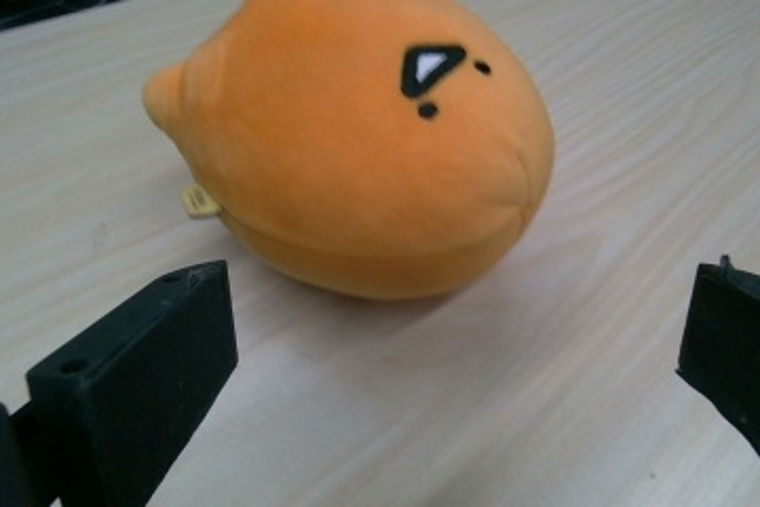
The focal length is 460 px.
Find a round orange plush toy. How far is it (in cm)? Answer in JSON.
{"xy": [351, 117], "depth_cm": 13.3}
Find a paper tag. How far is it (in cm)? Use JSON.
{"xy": [203, 208], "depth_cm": 15.9}
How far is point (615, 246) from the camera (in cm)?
22.1
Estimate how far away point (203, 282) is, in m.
0.077
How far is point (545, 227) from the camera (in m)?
0.226
